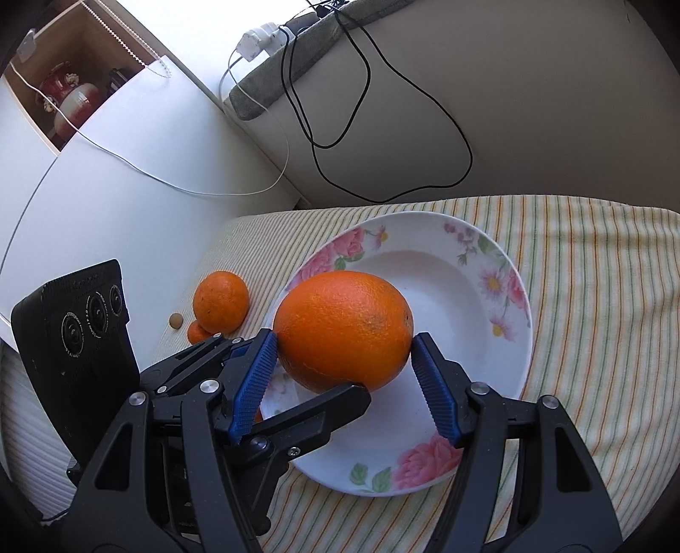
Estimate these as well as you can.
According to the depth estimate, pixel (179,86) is 36.3 centimeters from the camera.
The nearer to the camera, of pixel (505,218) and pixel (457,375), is pixel (457,375).
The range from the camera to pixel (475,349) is 11.6 centimeters.
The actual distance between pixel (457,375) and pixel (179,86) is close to 62.6 centimeters.
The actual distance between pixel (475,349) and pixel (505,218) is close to 9.9 centimeters.
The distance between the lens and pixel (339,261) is 19.8 centimeters.
